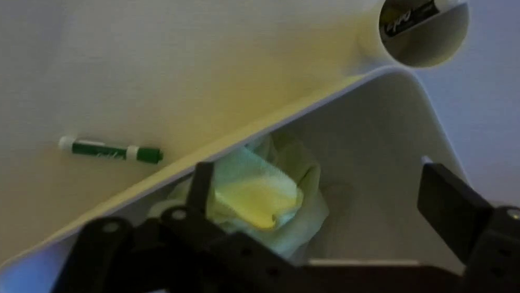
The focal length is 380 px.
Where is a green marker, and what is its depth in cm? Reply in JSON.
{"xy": [106, 149], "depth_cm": 45.9}
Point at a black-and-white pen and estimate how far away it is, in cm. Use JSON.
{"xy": [425, 11], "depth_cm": 35.5}
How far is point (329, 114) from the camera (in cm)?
44.7
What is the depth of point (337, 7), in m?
0.44
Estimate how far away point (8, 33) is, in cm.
45.2
